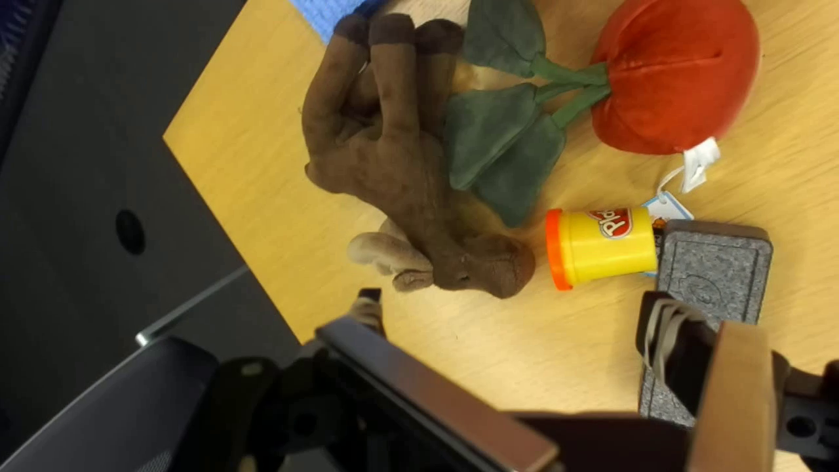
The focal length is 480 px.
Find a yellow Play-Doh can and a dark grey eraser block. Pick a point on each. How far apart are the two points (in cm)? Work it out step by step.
Yellow Play-Doh can: pixel (601, 241), depth ≈ 26.6 cm
Dark grey eraser block: pixel (715, 253), depth ≈ 25.1 cm
Gap across the image ≈ 5.4 cm
Depth gap = 26.6 − 25.1 = 1.5 cm
Total distance = √(gap across the image² + depth gap²) = √(5.4² + 1.5²) = 5.6 cm
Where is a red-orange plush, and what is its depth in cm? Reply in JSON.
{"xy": [677, 46], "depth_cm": 20.6}
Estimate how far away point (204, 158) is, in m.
0.460
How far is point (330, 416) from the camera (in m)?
0.110
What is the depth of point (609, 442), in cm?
8.6
